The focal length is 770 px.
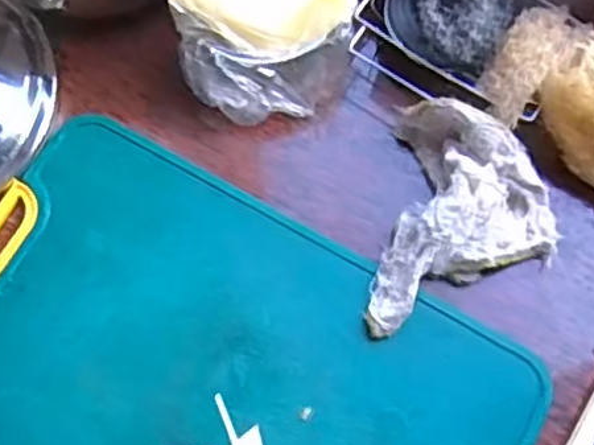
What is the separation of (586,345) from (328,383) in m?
0.179

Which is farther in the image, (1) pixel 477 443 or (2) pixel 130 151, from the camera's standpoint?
(2) pixel 130 151

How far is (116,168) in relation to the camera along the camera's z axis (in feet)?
1.842

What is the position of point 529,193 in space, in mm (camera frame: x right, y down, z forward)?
(162, -21, 542)

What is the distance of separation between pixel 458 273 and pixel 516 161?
8.8 centimetres

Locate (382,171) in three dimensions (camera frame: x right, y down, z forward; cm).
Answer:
(6.3, -3.8, 57.3)

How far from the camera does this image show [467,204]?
1.716 feet

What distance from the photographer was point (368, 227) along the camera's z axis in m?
0.558

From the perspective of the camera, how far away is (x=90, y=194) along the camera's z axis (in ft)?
1.835

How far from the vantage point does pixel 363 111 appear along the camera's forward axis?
1.982 feet

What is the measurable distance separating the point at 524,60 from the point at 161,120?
0.890ft

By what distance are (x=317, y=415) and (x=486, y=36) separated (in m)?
0.287

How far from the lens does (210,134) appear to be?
0.585 m

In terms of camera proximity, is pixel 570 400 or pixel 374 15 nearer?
pixel 570 400

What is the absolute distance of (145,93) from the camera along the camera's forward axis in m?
0.599

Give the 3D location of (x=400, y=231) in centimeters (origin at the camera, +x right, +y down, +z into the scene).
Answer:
(7.3, 0.6, 54.6)

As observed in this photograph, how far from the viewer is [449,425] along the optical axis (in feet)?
1.699

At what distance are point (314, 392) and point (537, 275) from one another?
178mm

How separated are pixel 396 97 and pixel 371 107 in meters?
0.024

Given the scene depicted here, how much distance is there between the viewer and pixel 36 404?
1.700 ft
